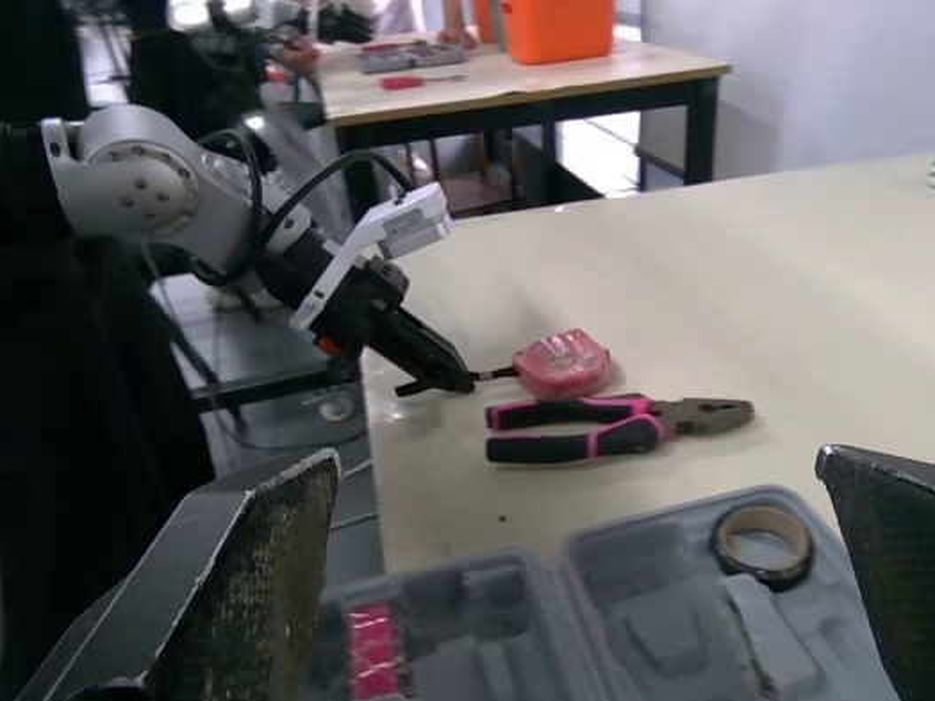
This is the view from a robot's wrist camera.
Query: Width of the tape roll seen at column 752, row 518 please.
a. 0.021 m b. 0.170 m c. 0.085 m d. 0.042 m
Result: d
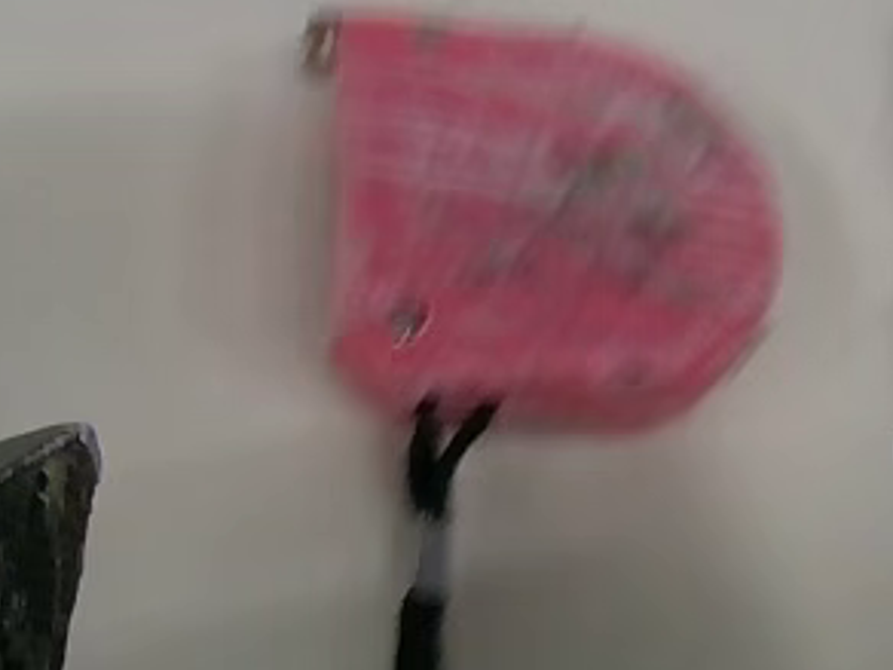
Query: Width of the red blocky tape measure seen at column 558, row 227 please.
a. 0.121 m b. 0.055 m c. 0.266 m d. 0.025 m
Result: b
